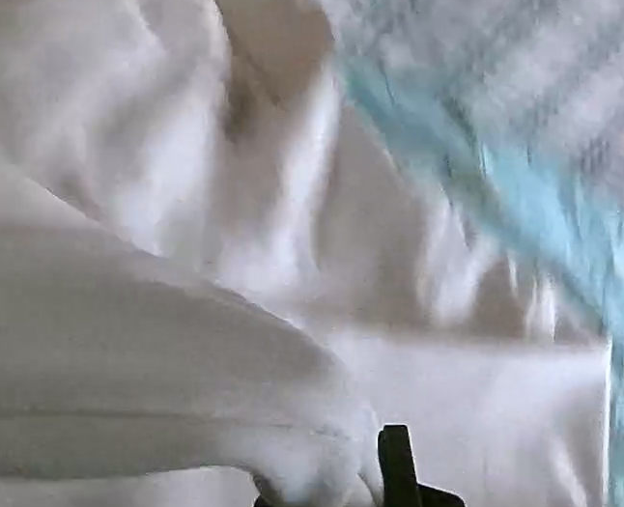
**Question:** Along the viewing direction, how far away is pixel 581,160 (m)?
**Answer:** Maybe 0.482 m.

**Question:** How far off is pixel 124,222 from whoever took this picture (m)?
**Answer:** Somewhere near 0.220 m.

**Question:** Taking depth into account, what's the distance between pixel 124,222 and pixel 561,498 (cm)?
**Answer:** roughly 26.1 cm

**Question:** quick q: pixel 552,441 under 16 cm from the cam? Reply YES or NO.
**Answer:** NO.

